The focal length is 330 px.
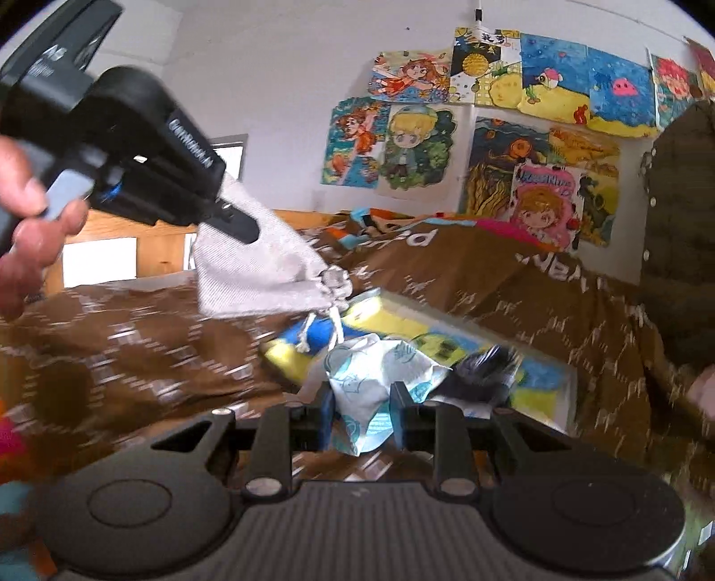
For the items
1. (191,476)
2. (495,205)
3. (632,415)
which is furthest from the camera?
(495,205)

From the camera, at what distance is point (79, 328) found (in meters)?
0.244

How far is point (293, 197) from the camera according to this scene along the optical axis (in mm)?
1319

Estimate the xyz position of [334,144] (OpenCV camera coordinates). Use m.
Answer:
(-0.110, -0.652, 1.190)

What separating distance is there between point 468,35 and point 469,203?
2.209 ft

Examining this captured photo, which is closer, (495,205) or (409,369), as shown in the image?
(409,369)

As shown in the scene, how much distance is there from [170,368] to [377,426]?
260mm

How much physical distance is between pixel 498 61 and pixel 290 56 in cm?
94.8

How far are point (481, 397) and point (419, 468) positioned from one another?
89 millimetres

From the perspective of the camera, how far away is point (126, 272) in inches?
19.59

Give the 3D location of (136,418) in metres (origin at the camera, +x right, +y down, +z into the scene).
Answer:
(-0.199, 0.096, 0.232)

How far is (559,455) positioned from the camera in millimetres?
60

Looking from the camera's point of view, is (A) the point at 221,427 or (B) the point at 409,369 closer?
(A) the point at 221,427

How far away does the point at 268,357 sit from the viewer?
0.375m

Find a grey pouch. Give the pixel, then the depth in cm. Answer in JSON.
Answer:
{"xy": [259, 264], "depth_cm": 20.8}

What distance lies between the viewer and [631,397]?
1.103 ft

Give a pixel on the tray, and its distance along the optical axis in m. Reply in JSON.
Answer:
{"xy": [554, 380], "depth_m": 0.407}

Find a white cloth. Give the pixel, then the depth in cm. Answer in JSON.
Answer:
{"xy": [371, 393], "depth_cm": 13.1}

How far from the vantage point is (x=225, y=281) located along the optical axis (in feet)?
0.622

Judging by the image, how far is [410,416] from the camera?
0.316ft
